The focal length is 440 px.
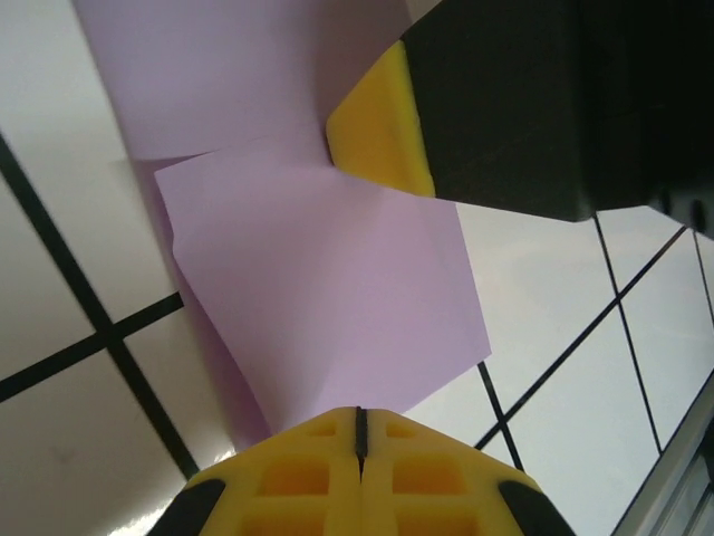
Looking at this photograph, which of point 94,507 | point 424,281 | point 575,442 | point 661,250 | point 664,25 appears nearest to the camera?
point 664,25

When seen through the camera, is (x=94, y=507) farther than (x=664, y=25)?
Yes

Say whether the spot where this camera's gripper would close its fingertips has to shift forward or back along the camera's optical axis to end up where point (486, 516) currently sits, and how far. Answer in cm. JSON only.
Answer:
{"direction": "back", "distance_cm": 3.8}

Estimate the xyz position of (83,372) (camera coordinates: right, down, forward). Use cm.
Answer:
(-6.0, 2.2, 9.6)

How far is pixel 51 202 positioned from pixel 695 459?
0.347m

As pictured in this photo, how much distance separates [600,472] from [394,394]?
0.447 ft

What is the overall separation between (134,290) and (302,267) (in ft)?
0.144

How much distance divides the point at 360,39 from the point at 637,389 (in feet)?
0.719

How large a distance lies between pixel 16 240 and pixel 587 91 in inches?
4.59

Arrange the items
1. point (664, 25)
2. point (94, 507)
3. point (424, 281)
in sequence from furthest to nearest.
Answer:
1. point (424, 281)
2. point (94, 507)
3. point (664, 25)

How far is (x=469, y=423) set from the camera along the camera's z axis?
0.529 feet

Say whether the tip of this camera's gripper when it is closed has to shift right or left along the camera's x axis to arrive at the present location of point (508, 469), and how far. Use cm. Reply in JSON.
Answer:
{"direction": "right", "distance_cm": 2.2}

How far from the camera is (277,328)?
121 mm

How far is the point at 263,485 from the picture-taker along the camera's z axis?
6.9cm

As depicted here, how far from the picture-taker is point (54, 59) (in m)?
0.094

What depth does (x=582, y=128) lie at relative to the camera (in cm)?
8.2

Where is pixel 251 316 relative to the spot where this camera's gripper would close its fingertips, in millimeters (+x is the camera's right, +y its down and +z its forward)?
(-29, -22, 24)

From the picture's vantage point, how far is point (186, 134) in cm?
10.9

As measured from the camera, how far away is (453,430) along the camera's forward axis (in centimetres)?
15.7

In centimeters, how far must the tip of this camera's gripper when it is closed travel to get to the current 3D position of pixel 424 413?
6.2

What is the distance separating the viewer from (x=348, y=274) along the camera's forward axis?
13.4 centimetres

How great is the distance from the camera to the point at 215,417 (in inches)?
4.41

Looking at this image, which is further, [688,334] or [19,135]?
[688,334]

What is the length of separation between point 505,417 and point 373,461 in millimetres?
122

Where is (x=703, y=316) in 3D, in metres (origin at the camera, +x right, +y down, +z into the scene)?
(0.221, 0.029, 0.277)

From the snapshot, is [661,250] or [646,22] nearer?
[646,22]

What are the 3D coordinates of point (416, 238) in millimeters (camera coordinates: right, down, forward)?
(21, -11, 149)
